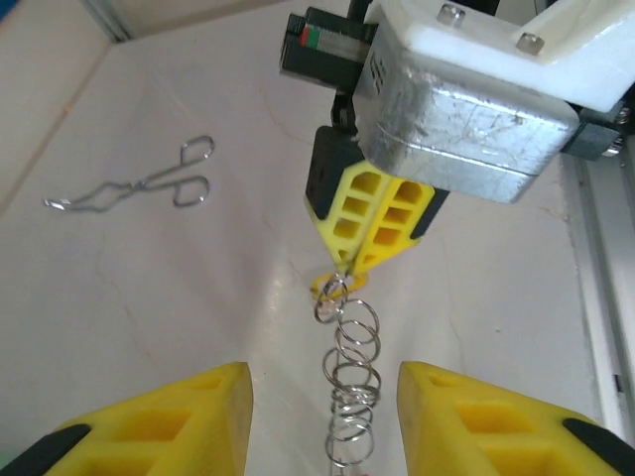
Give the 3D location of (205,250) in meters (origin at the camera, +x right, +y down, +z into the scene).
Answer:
(-0.114, 0.013, 0.397)

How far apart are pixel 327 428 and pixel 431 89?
26.0 centimetres

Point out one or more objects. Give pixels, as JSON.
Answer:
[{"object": "chain", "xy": [354, 382]}]

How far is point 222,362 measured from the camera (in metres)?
0.328

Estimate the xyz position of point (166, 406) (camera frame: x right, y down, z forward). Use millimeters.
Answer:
(-28, 31, 72)

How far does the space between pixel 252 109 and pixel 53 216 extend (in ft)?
0.995

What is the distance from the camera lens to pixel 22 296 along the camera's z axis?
1.492 ft

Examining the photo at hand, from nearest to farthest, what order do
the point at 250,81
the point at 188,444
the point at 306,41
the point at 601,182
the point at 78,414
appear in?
the point at 188,444, the point at 306,41, the point at 601,182, the point at 78,414, the point at 250,81

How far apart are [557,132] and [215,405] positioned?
0.085 metres

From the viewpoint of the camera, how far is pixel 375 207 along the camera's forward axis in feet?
0.516

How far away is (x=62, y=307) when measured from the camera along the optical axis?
1.387ft

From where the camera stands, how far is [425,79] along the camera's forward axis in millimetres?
76

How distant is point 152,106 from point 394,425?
53.8 centimetres

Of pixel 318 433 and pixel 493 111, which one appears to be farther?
pixel 318 433

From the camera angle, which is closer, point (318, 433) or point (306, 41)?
point (306, 41)

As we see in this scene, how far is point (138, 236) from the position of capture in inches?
17.36

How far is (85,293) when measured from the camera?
1.389 ft

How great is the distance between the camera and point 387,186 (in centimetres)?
15.1
